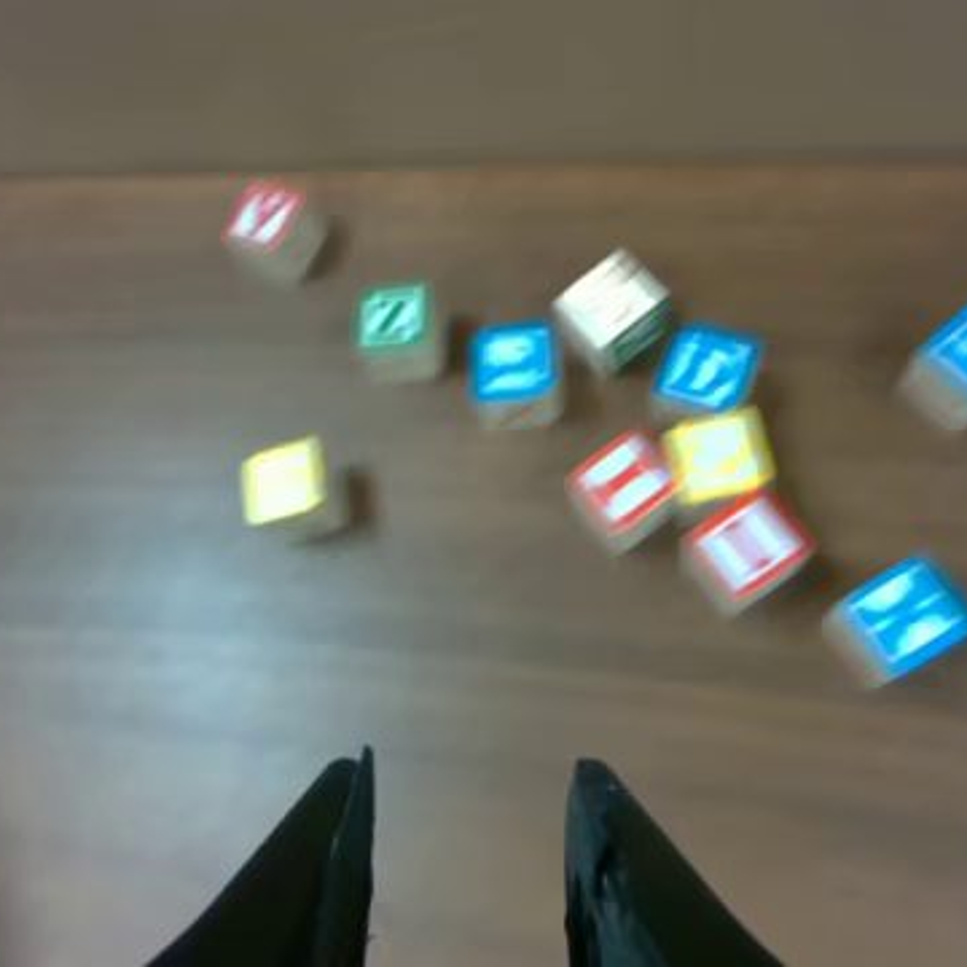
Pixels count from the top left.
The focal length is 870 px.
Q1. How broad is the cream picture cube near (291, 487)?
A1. 4.1 centimetres

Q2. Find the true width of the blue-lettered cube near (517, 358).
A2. 3.6 centimetres

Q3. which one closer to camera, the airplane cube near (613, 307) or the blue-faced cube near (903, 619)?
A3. the blue-faced cube

